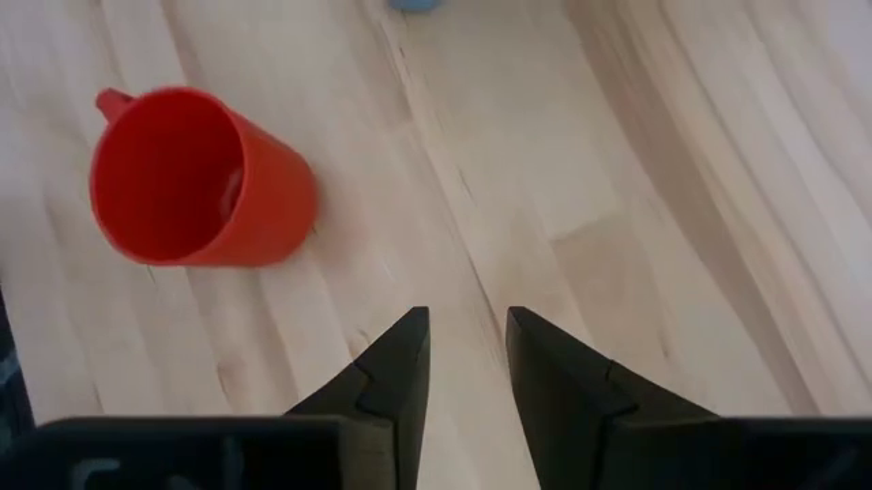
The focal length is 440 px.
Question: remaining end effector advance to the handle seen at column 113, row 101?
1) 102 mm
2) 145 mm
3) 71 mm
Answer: 2

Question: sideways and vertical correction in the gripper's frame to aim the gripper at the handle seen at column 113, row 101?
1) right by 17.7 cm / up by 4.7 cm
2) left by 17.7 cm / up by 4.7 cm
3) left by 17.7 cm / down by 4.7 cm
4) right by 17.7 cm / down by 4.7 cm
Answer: 2

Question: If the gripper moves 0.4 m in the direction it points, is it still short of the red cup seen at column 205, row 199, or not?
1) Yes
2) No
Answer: 2

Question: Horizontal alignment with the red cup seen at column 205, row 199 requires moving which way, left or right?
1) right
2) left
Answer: 2

